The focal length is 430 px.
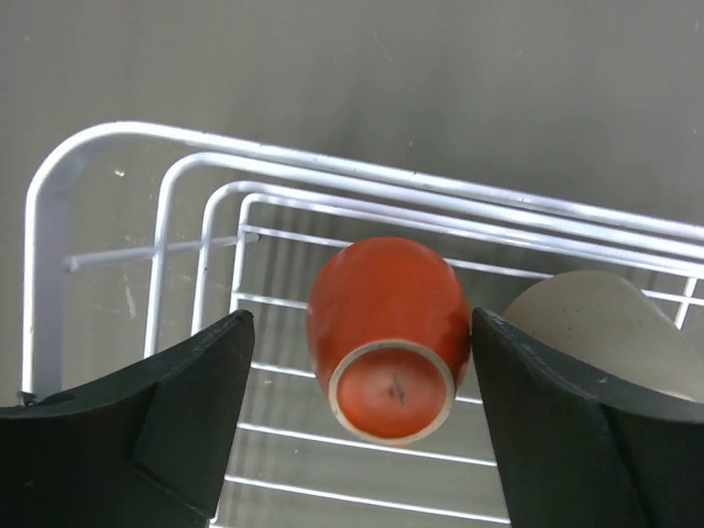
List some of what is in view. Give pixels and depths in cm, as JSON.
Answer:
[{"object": "small red-orange cup", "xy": [391, 330], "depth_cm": 12.6}]

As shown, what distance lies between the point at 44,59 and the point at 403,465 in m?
0.25

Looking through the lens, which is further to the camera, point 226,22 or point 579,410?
point 226,22

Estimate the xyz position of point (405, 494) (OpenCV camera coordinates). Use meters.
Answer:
(0.025, 0.120, 0.224)

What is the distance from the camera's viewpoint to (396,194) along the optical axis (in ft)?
0.62

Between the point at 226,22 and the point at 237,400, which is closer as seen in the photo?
the point at 237,400

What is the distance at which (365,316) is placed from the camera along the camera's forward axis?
0.13m

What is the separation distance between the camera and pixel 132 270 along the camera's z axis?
0.658 feet

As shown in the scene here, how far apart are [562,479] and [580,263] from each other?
0.487ft

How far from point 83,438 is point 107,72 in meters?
0.18

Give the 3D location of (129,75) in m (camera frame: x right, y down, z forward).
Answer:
(-0.100, -0.083, 0.185)

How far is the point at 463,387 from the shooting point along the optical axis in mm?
214

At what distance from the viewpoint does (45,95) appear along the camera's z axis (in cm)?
18.6

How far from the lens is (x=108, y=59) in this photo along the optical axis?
184 millimetres

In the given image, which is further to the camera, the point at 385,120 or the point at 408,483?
the point at 408,483

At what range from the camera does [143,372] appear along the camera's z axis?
0.300ft

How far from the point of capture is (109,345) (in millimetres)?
206

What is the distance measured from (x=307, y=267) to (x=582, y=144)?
0.454 ft
